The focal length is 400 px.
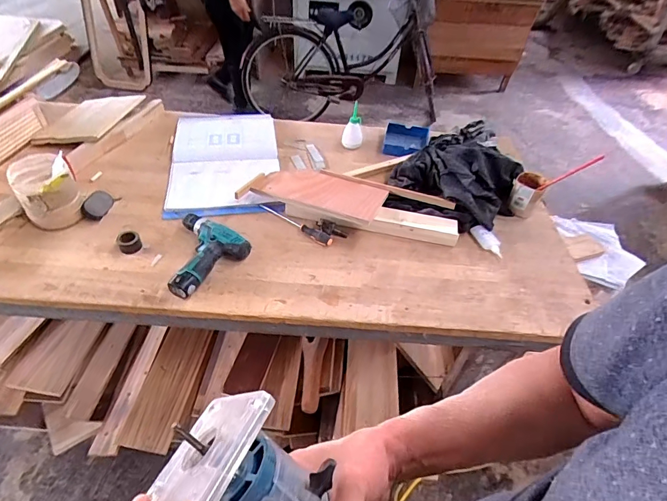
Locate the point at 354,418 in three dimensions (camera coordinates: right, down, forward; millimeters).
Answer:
(53, 432, 1022)

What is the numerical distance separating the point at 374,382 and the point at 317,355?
17.7 centimetres

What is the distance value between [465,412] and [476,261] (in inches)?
24.04

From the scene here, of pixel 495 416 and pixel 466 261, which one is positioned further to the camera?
pixel 466 261

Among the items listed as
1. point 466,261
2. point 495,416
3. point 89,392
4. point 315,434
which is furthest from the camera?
point 315,434

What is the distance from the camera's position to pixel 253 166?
1.119 metres

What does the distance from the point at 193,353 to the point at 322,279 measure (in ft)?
1.574

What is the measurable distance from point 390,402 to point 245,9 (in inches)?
71.07

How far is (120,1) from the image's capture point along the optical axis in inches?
88.05

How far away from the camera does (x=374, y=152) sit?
121.5cm

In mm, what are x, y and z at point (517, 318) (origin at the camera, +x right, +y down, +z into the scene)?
(383, 142, 826)

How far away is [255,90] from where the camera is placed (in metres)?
2.494

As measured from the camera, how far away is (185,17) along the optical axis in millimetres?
2438

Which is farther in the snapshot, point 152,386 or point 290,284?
point 152,386

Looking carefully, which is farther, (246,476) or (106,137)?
(106,137)

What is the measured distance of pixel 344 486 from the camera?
298 millimetres

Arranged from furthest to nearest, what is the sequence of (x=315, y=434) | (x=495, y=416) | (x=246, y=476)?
(x=315, y=434), (x=495, y=416), (x=246, y=476)

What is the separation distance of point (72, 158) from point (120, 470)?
37.85 inches

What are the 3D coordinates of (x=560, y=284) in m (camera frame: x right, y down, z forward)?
(0.515, 0.078, 0.902)

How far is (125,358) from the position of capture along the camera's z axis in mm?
1092

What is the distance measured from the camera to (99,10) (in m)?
2.292

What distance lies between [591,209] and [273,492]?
273.3cm

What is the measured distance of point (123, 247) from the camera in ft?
2.838
